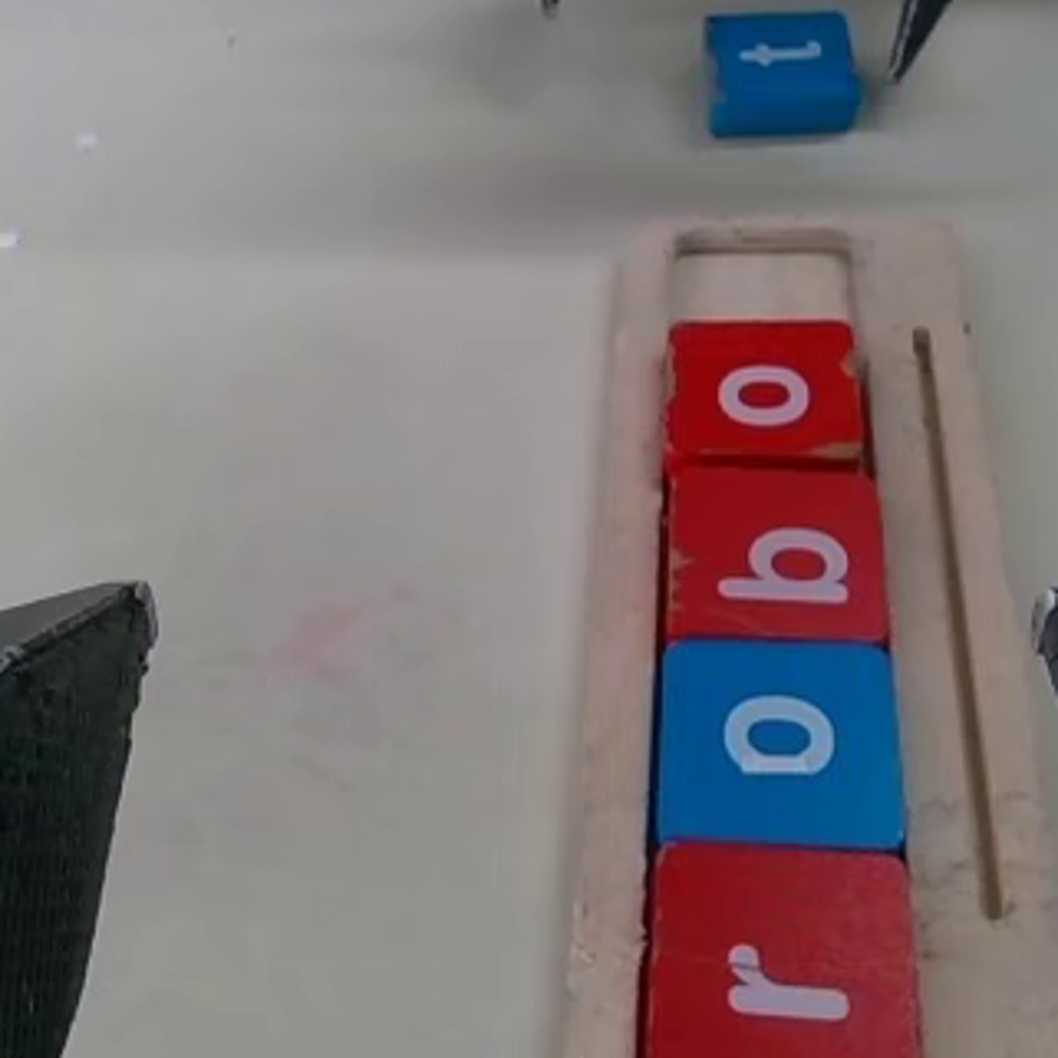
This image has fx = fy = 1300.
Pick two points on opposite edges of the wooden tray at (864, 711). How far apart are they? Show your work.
Actual size ~ 6.2 cm
Edge pixels: (586, 697), (1030, 720)
Apparent size = sqrt((1030 - 586)**2 + (720 - 697)**2) = 445 px
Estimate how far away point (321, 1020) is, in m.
0.16
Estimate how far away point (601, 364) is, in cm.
23.0
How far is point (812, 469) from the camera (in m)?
0.21
